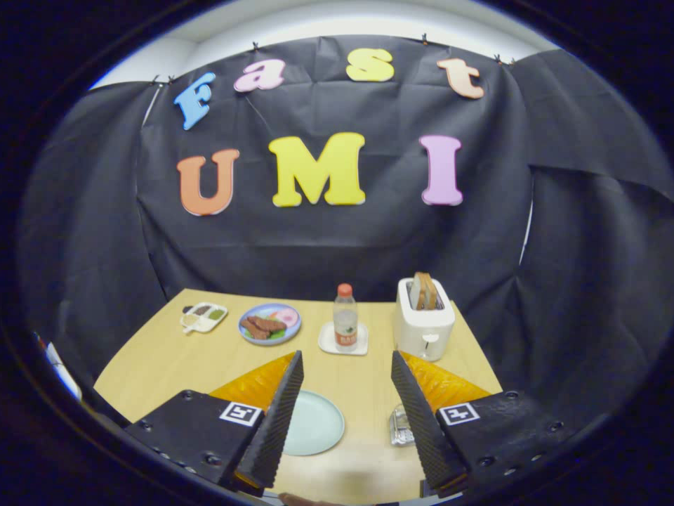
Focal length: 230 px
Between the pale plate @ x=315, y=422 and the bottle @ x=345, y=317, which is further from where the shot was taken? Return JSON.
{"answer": "bottle"}

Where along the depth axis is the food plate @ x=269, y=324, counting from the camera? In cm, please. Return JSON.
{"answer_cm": 63.7}

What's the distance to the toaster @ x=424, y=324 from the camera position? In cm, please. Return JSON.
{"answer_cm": 44.0}

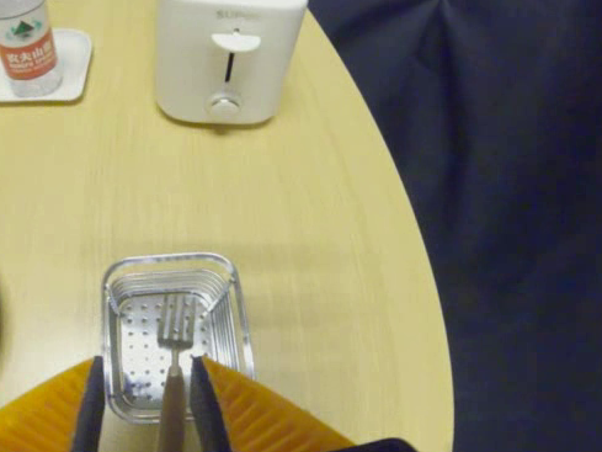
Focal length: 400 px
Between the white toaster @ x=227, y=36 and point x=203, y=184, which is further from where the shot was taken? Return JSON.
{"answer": "point x=203, y=184"}

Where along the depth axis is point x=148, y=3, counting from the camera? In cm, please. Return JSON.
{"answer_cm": 46.3}

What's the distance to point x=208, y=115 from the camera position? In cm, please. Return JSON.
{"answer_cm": 35.9}

